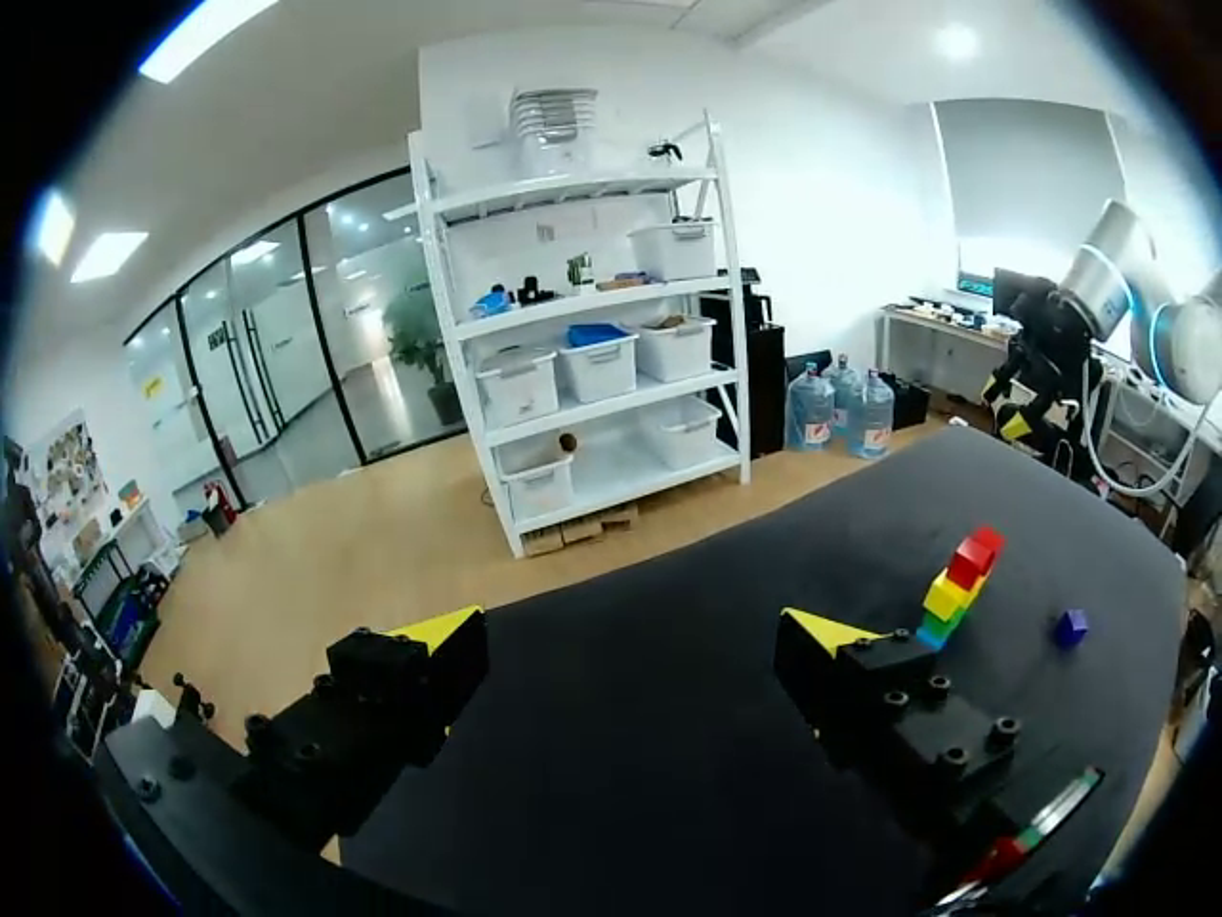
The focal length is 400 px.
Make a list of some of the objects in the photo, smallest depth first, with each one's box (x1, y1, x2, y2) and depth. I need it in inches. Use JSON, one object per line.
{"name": "yellow block", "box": [783, 608, 884, 655], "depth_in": 3.3}
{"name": "yellow block", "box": [924, 569, 974, 621], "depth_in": 9.9}
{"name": "white storage shelf", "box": [433, 166, 718, 225], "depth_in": 42.7}
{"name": "white plastic bin", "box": [630, 222, 716, 281], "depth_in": 52.2}
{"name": "white plastic bin", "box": [475, 348, 559, 428], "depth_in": 53.5}
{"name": "white plastic bin", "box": [559, 334, 638, 403], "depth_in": 57.0}
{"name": "white plastic bin", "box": [498, 439, 575, 522], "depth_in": 58.8}
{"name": "white storage shelf", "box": [487, 369, 739, 447], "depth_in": 59.8}
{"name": "white plastic bin", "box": [632, 317, 716, 382], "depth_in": 60.4}
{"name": "white plastic bin", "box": [642, 397, 722, 470], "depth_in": 65.6}
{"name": "white storage shelf", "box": [516, 437, 741, 535], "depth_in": 69.2}
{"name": "large water bottle", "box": [850, 369, 894, 458], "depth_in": 69.9}
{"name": "large water bottle", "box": [831, 353, 861, 437], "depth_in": 73.3}
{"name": "large water bottle", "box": [787, 363, 834, 451], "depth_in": 74.3}
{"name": "green potted plant", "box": [384, 283, 462, 426], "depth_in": 95.8}

